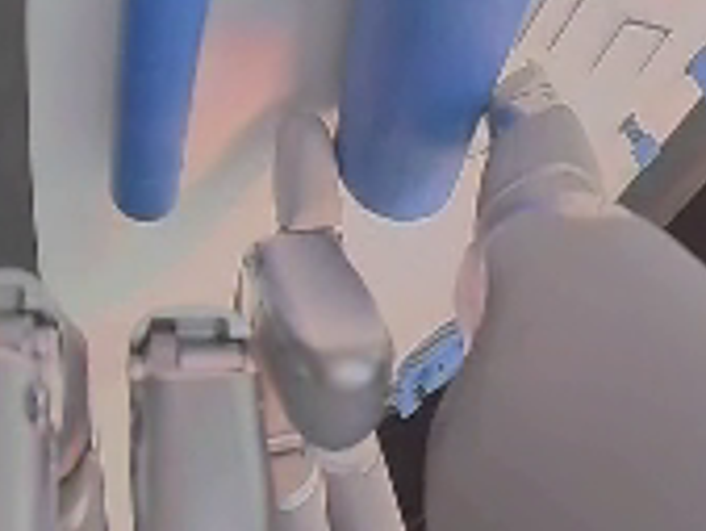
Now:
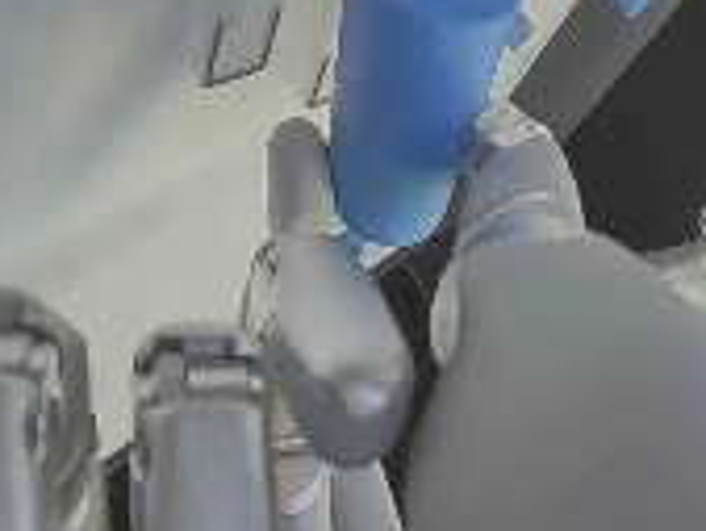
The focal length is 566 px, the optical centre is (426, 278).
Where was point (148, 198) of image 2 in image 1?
[354, 239]
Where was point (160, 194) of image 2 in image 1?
[363, 238]
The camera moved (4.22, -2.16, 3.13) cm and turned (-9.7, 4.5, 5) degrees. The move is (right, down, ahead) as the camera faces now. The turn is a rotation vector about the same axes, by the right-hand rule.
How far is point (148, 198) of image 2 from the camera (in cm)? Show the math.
Match in image 1: (354, 239)
Lens distortion: too large to triangulate
Depth ~ 16.1 cm
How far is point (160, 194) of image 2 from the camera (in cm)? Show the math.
Match in image 1: (363, 238)
Lens distortion: too large to triangulate
Depth ~ 16.5 cm
